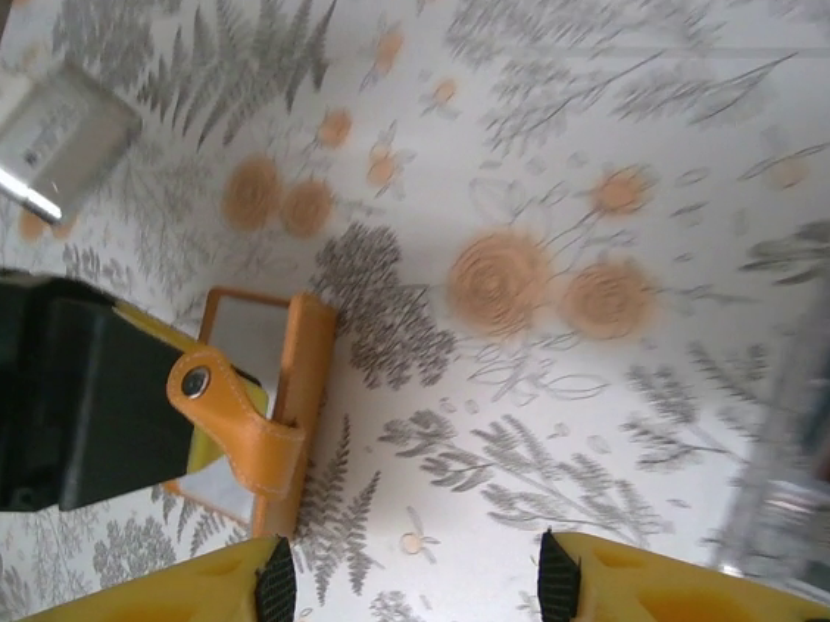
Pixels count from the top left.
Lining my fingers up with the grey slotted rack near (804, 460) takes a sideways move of 8.3 cm to the right.
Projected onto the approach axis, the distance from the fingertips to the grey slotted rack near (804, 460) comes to 2.9 cm.
